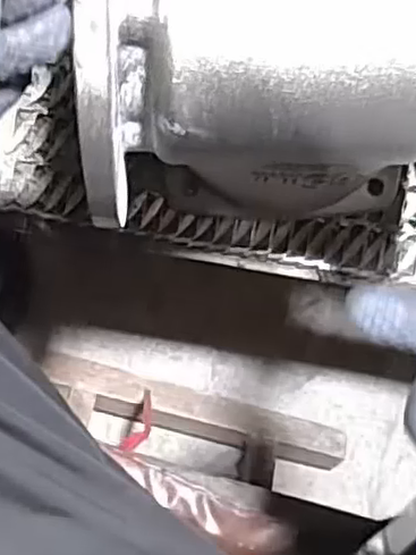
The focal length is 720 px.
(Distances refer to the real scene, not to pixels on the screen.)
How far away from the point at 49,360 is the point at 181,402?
12.7 centimetres

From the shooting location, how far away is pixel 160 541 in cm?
32.4

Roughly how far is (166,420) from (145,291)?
0.118 meters

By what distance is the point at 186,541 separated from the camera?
13.31 inches

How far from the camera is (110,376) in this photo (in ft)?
2.134

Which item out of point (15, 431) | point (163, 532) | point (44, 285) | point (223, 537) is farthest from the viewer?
point (44, 285)

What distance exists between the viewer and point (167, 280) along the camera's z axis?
2.169ft

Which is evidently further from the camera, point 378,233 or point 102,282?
point 102,282

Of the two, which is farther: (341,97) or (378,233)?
(378,233)

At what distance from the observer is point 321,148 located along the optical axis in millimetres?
335

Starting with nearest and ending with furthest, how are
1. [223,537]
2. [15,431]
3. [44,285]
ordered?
1. [15,431]
2. [223,537]
3. [44,285]

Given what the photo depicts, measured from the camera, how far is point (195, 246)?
463 millimetres

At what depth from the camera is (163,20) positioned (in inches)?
11.42

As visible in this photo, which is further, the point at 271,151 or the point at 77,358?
the point at 77,358

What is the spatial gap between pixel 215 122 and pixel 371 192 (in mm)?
167

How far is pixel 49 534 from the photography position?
30.0cm

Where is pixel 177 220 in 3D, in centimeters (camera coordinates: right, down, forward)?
(-2.0, -3.6, 45.9)

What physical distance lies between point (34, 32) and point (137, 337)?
0.442 metres

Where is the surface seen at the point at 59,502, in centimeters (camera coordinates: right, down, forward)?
(-6.2, 9.4, 30.1)

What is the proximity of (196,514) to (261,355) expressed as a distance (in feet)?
0.873

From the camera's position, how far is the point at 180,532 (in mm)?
340

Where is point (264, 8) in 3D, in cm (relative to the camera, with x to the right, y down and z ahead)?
(2.3, -11.0, 29.7)

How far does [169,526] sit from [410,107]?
0.218 m
